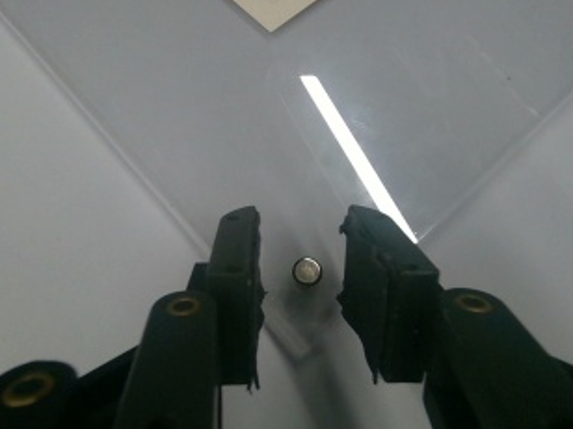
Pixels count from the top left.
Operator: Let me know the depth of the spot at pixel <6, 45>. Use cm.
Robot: 14.8 centimeters.
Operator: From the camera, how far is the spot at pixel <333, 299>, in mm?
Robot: 119 millimeters.
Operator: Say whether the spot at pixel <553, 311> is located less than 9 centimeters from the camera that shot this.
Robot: No.
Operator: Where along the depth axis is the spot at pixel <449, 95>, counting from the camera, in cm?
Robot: 14.4 centimeters.
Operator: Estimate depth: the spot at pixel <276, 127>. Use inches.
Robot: 5.4 inches.
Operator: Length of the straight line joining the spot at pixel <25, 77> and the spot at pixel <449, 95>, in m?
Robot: 0.154 meters.
